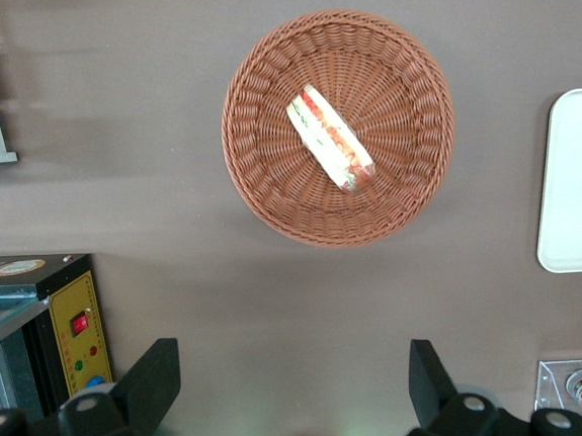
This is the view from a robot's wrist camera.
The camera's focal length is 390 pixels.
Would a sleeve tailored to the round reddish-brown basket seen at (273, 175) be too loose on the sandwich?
yes
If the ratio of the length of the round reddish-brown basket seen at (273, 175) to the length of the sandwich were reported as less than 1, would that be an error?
yes
